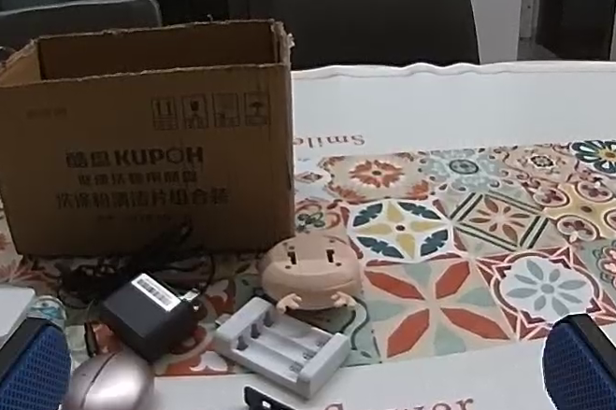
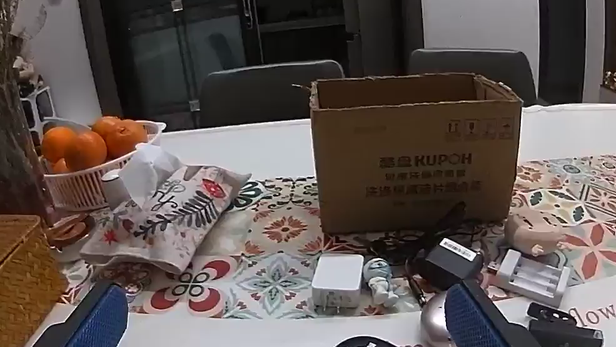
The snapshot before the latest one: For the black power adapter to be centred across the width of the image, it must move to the right.
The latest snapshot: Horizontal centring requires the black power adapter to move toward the left.
